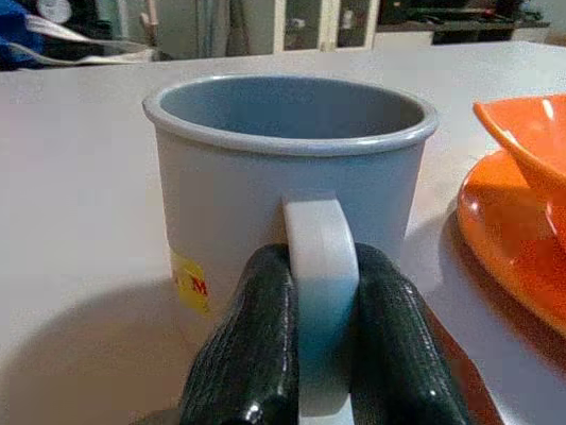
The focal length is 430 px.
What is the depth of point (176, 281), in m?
0.143
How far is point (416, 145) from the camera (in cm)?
11.4
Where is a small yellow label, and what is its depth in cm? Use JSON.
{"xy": [188, 273], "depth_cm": 13.2}
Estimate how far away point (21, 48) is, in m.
0.548
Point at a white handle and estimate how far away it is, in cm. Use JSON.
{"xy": [325, 270], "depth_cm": 7.4}
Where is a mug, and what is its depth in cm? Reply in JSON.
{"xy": [304, 162], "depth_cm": 9.4}
